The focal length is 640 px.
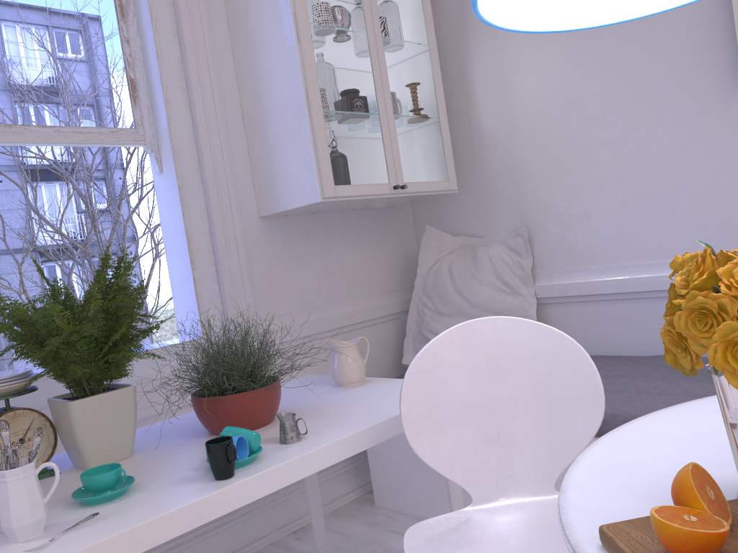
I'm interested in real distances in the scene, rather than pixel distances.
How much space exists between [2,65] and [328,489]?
6.51 feet

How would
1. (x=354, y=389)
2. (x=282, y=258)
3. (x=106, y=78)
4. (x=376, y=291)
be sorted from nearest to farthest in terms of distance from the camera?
1. (x=354, y=389)
2. (x=106, y=78)
3. (x=282, y=258)
4. (x=376, y=291)

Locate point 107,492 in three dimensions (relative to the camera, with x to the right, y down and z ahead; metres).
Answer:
(-0.52, 0.43, 1.28)

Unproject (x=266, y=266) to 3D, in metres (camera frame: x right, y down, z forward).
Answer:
(-0.41, -0.04, 2.58)

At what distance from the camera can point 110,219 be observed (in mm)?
5540

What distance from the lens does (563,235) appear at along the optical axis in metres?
2.68

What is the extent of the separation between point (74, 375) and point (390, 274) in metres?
1.80

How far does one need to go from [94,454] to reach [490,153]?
2066mm

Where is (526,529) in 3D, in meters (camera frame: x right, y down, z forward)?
(0.32, 0.51, 1.30)

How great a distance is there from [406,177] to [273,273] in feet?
2.20

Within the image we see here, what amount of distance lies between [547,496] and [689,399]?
2.16 feet

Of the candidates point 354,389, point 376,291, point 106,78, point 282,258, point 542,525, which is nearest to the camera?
point 542,525

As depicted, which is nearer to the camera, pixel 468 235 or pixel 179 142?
pixel 179 142

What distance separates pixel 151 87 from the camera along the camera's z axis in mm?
2412

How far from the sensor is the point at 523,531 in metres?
1.29

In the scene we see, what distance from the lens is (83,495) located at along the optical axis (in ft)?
4.23

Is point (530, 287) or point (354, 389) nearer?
point (354, 389)

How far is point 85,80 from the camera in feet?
7.47

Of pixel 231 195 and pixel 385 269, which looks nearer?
pixel 231 195

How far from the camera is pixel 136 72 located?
240 centimetres

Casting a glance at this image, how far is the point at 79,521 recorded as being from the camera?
1.16 metres

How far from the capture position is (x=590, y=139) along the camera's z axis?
254 centimetres

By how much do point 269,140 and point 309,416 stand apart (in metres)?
1.20
